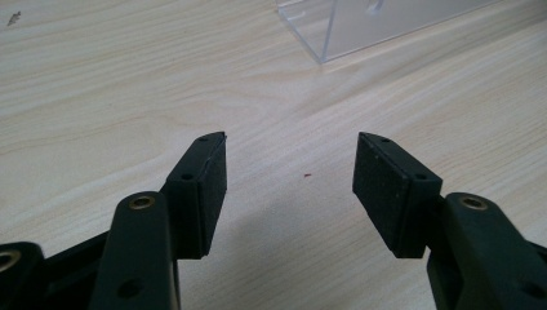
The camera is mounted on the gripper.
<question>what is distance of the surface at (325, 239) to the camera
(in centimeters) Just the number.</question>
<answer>12.2</answer>
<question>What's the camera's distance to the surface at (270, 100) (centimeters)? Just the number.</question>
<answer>16.2</answer>
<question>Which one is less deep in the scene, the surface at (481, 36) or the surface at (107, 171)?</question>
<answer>surface at (107, 171)</answer>
